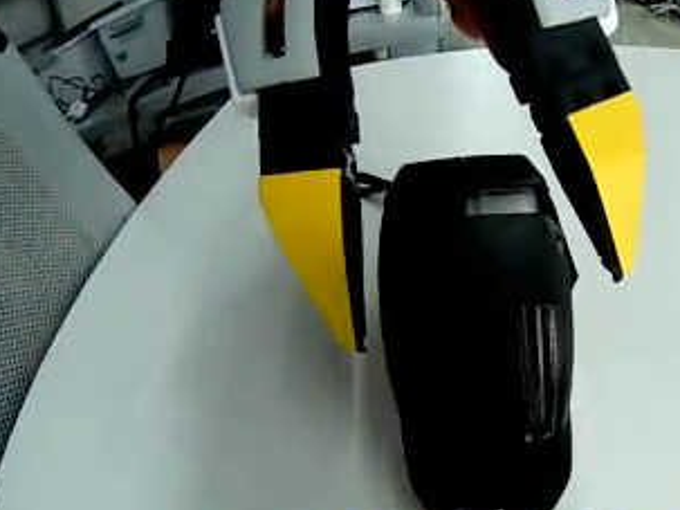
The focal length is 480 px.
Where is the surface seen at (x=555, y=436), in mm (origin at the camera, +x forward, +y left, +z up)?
(100, -50, -44)

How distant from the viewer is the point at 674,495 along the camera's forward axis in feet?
0.34

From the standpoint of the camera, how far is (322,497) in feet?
0.47

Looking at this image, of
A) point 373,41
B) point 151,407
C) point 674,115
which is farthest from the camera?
point 373,41

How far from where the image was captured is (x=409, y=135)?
0.34 meters

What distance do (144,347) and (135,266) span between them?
85mm

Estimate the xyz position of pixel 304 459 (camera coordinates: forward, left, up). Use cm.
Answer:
(15.6, 1.5, -7.0)

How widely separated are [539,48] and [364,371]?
0.13 meters

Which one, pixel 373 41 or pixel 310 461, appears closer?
pixel 310 461

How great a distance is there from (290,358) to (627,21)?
483.0 centimetres

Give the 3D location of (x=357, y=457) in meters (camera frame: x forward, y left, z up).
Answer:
(0.151, -0.004, -0.067)

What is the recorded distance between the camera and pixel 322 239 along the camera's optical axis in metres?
0.12

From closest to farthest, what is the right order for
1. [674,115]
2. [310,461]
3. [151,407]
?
[310,461] → [151,407] → [674,115]

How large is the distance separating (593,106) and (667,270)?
0.405ft

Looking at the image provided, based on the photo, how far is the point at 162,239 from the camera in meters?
0.32

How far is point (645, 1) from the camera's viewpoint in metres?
3.83

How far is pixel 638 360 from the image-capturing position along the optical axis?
147mm

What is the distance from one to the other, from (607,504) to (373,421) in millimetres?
84

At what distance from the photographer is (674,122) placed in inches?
11.35

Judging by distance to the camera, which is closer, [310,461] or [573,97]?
[573,97]

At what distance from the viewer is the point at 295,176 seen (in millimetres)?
116

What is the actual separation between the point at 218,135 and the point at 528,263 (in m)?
0.41

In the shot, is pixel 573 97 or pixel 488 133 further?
pixel 488 133
